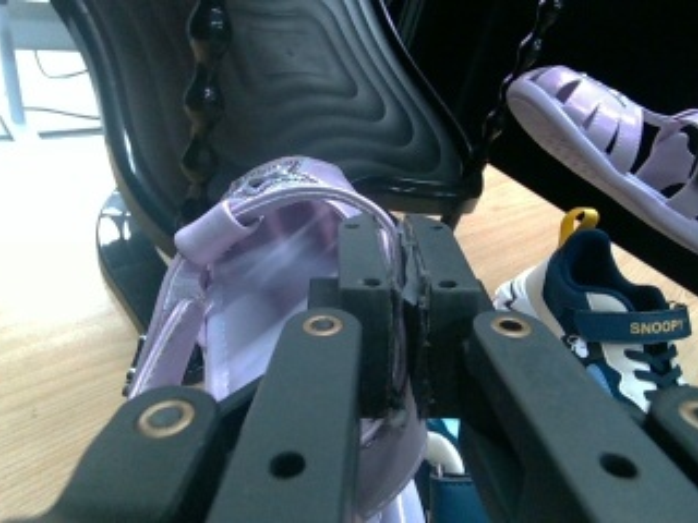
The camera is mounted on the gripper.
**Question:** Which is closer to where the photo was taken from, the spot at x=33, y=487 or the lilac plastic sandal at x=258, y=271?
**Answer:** It looks like the lilac plastic sandal at x=258, y=271 is nearer.

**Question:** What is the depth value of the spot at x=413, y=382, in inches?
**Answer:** About 3.5 in from the camera.

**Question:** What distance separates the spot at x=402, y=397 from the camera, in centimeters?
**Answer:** Its depth is about 9.0 cm.

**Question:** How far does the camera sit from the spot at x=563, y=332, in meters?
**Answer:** 0.344 m or so.

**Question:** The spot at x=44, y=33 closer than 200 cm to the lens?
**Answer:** yes

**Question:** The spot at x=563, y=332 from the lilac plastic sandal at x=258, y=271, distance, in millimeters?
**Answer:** Somewhere around 279 mm.

